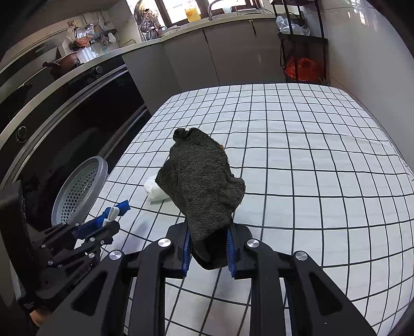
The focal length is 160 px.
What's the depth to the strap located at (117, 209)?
Approx. 17.7 centimetres
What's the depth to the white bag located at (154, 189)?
Approx. 23.7 centimetres
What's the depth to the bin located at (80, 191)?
Approx. 44.3 centimetres
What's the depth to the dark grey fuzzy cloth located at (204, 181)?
Approx. 10.0 centimetres
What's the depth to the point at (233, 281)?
Approx. 14.4 centimetres
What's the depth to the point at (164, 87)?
Approx. 102.9 centimetres
